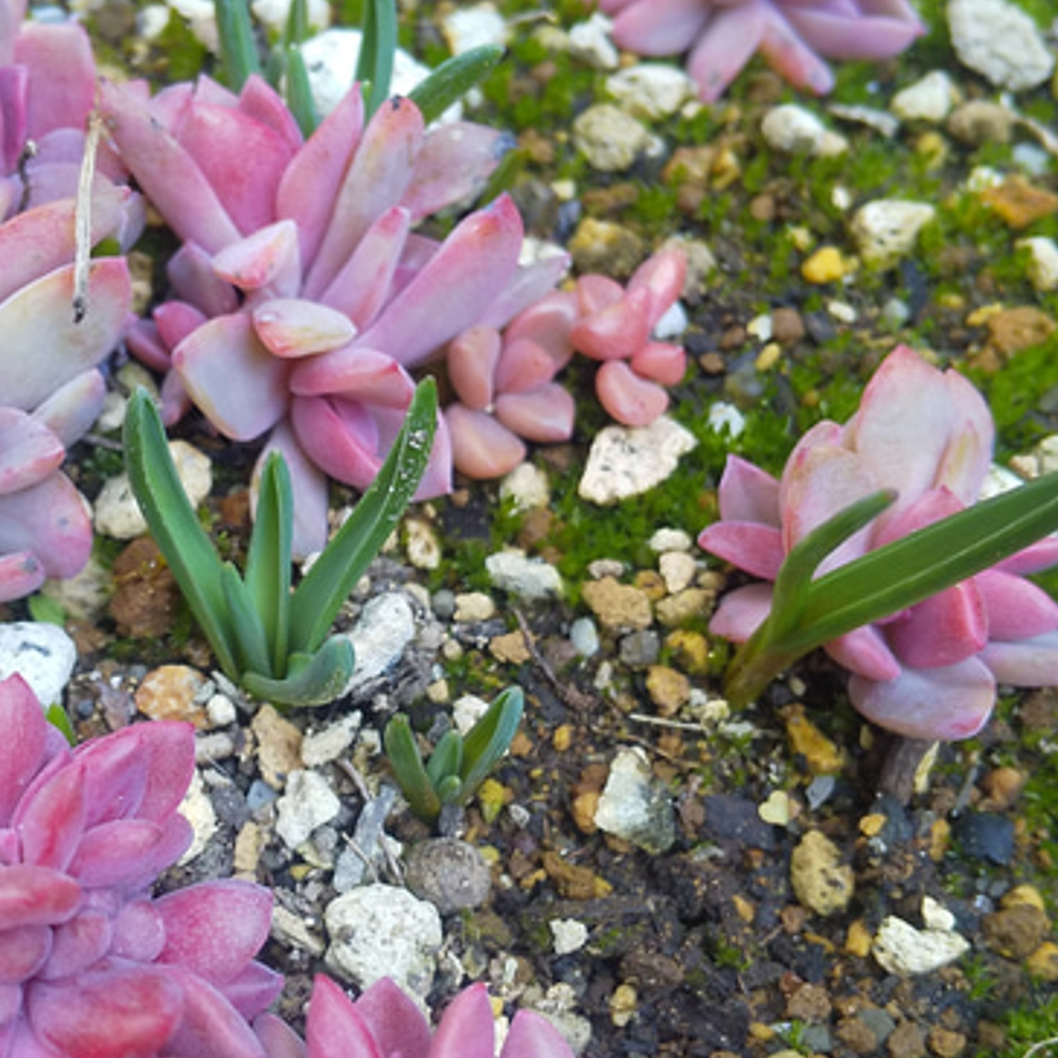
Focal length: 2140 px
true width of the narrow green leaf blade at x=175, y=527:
0.2 in.
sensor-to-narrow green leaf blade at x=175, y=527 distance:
9.5 in.
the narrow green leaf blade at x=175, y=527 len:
1.3 in.
